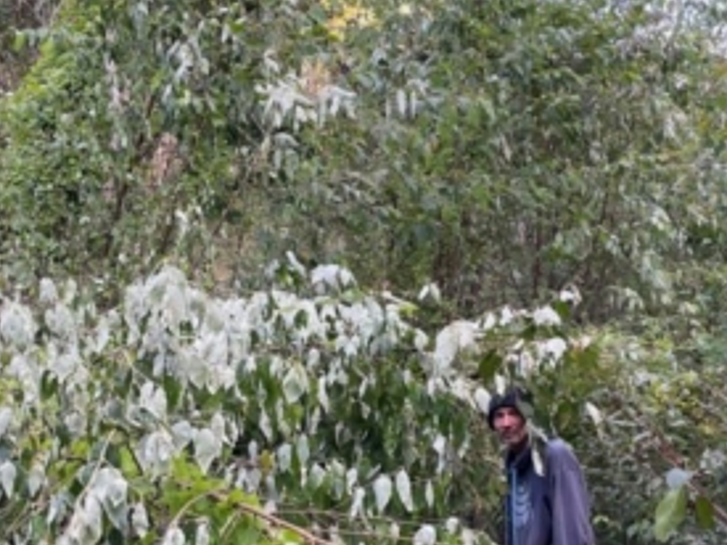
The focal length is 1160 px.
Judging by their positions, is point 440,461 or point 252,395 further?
point 440,461

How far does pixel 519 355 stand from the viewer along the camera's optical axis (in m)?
3.44

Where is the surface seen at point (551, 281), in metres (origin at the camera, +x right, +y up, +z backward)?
(1.09, -0.07, -6.90)

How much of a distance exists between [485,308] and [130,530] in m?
4.20

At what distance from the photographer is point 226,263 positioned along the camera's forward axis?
6.18 metres

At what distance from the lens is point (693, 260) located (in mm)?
7393

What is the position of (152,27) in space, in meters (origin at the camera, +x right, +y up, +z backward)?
(-1.00, 1.13, -5.54)

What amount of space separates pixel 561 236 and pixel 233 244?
1730mm

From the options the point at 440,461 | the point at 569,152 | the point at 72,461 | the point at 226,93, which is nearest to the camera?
the point at 72,461

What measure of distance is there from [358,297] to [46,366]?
100 cm

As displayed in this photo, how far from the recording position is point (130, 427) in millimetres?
2849

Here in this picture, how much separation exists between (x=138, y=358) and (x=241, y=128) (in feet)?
8.68

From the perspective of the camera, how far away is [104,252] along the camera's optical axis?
577cm

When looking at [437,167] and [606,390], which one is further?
[437,167]

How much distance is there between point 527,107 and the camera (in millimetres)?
6371

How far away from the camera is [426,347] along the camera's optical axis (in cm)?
358

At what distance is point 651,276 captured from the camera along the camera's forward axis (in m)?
6.33

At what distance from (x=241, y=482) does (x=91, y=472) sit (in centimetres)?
69

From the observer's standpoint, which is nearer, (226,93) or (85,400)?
(85,400)

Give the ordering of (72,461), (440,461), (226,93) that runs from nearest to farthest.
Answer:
(72,461)
(440,461)
(226,93)

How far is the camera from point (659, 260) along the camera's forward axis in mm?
6675

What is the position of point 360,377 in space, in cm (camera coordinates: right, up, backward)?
(-1, -32, -356)

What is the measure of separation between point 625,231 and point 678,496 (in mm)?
4012
